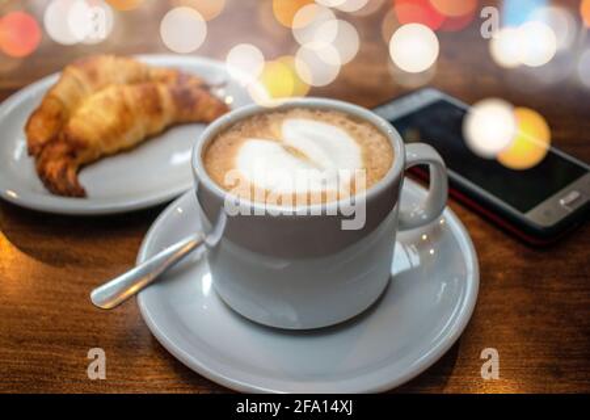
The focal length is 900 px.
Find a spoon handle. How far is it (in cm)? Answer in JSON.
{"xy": [143, 273], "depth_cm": 42.4}
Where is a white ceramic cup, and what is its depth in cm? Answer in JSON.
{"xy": [310, 243], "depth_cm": 38.3}
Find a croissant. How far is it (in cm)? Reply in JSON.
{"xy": [121, 126], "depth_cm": 54.6}
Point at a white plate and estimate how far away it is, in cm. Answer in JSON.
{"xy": [319, 352], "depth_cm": 39.9}
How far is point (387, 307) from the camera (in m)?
0.422
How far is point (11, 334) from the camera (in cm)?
42.1
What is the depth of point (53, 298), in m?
0.440
